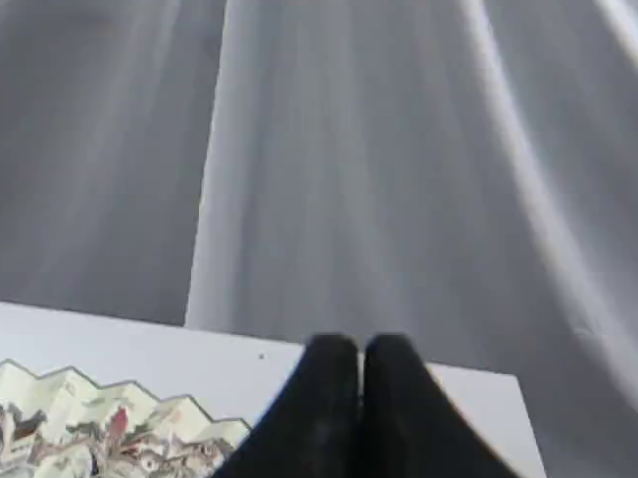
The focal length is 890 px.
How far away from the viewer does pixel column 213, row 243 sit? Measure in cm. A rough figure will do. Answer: 167
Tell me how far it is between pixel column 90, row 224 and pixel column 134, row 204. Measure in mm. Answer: 98
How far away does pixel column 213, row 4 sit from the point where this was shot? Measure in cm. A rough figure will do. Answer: 152
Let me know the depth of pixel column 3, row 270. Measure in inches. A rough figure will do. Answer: 69
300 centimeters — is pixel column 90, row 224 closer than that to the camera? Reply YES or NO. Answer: YES
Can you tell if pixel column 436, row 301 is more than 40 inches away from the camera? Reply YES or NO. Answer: YES
